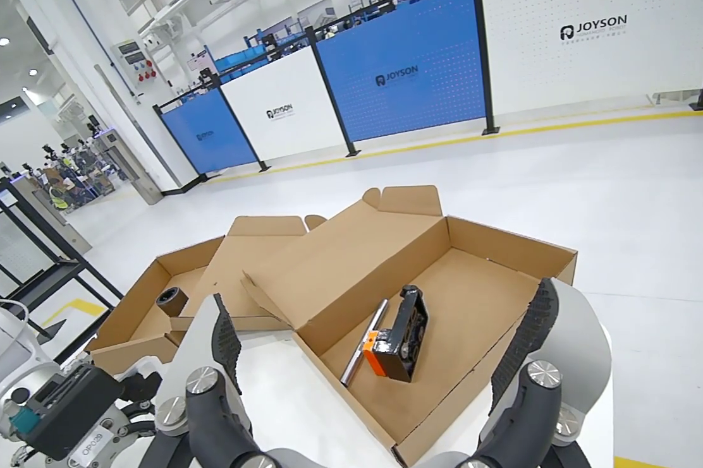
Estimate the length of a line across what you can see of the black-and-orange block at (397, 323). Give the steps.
Real span ≈ 12.4 cm
Edges: (383, 375), (409, 285)
Span in pixels = √((409 - 383)² + (375 - 285)²) = 94 px
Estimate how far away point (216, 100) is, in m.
3.357
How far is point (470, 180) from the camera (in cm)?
201.0
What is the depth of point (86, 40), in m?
3.235
